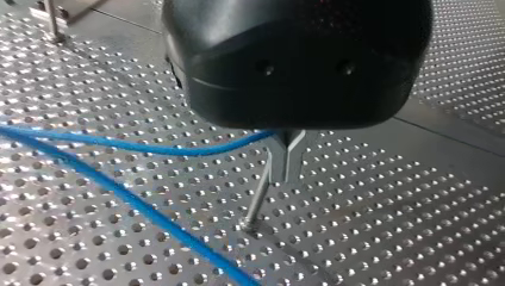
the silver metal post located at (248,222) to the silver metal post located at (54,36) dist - 311mm
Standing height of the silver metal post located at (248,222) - 68mm
